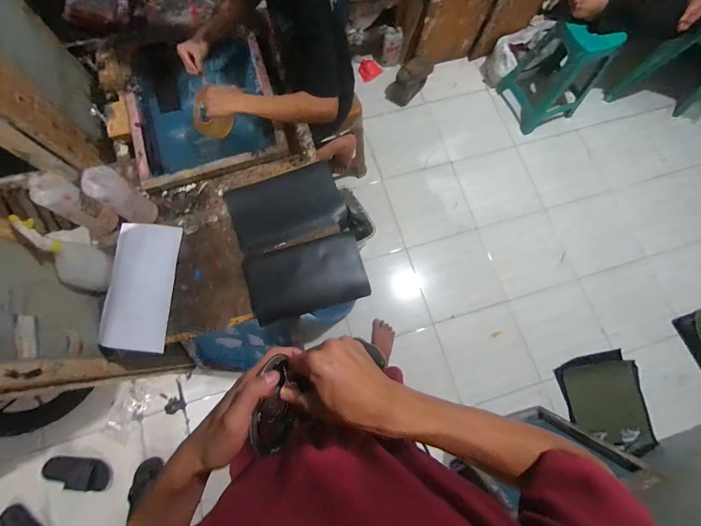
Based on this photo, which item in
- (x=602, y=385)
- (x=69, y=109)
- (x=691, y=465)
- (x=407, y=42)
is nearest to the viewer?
(x=69, y=109)

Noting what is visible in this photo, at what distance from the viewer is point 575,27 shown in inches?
59.72

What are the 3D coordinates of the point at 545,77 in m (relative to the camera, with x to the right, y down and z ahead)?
(1.134, -1.075, 1.892)

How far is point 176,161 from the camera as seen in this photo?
1.041 metres

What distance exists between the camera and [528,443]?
0.398 meters

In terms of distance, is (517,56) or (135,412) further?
(517,56)

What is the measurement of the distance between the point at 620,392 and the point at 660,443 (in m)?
0.228

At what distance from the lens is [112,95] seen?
1.067 meters

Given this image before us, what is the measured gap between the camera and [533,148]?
6.205ft

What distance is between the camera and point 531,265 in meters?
1.794

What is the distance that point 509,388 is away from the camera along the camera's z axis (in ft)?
5.171

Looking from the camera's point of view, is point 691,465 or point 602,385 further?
point 602,385

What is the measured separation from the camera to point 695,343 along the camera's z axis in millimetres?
1625

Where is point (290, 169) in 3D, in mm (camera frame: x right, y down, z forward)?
(-197, -307, 1074)

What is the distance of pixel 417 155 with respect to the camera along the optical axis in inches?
71.58

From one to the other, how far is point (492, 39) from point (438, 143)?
2.340 ft

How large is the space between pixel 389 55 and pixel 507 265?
1380mm

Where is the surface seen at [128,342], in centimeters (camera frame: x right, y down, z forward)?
(-57.4, 20.6, 84.2)

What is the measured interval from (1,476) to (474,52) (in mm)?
3083

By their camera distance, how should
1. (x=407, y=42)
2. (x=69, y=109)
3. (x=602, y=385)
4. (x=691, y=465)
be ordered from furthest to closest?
1. (x=407, y=42)
2. (x=602, y=385)
3. (x=691, y=465)
4. (x=69, y=109)

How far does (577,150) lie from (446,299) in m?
1.281

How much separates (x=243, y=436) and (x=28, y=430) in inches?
66.07
